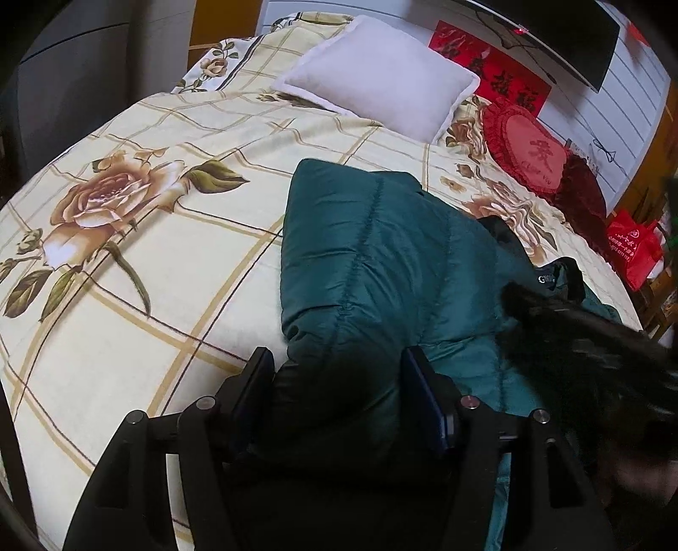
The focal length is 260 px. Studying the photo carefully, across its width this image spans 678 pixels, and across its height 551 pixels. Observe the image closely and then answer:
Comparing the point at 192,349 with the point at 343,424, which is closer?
the point at 343,424

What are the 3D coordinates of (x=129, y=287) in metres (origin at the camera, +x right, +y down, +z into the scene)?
(-0.136, 0.002, 0.129)

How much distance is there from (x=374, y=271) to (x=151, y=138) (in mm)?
354

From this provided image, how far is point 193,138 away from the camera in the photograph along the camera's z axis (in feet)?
0.856

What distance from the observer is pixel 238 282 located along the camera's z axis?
0.154 m

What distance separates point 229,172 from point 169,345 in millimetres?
180

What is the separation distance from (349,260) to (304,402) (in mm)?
64

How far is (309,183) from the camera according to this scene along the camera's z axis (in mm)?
143

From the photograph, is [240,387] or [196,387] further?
[196,387]

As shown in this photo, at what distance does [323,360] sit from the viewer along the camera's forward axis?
0.100m

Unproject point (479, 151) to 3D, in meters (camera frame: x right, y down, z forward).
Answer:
(0.451, -0.425, 0.669)

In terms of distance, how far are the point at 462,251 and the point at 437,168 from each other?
297 mm

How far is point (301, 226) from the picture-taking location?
0.132 meters

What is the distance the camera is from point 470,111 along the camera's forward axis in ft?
2.099

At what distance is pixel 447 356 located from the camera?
12.1 cm

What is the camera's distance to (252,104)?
0.399m

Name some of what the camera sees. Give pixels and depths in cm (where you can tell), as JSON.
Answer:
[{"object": "dark green quilted jacket", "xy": [382, 263], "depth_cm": 12.0}, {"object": "cream floral blanket", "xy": [127, 237], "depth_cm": 14.3}, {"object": "red heart cushion", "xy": [530, 153], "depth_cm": 63.5}, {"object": "white pillow", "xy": [382, 72], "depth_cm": 42.6}, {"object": "dark red cushion", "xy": [585, 195]}, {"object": "red bag", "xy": [636, 250]}]
